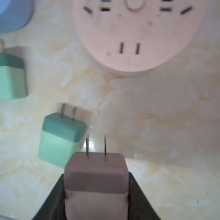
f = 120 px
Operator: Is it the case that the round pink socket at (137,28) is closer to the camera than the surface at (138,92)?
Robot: yep
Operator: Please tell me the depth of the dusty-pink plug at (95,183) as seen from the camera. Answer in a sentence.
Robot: Its depth is about 72 millimeters.
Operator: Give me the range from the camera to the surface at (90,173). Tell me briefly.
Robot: 72 millimeters, roughly.
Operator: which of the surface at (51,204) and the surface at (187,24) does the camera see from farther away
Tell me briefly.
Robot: Farther: the surface at (187,24)
